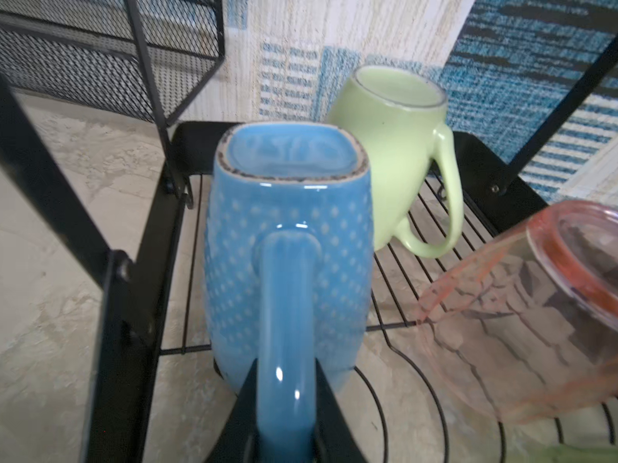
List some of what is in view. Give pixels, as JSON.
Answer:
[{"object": "blue mug", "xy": [287, 247]}]

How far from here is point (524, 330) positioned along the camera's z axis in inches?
4.76

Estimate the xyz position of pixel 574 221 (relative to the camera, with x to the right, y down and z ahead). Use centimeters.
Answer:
(11.2, -0.4, 12.0)

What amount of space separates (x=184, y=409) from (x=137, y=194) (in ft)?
0.607

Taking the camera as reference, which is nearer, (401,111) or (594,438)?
(401,111)

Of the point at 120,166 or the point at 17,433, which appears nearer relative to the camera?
the point at 17,433

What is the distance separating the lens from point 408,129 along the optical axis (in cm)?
13.8

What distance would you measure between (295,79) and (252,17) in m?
0.068

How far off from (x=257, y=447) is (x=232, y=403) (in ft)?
0.358

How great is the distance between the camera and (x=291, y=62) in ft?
0.902

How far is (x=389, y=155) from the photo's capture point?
0.468 ft

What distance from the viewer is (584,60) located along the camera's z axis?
27.0 centimetres

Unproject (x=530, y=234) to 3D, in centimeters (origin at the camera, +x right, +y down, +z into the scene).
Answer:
(9.7, 0.1, 12.3)

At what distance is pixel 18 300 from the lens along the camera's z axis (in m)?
0.162

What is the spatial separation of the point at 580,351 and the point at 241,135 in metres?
0.144

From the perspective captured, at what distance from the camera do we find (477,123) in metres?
0.315

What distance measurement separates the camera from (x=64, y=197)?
60mm

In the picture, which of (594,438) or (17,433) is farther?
(594,438)
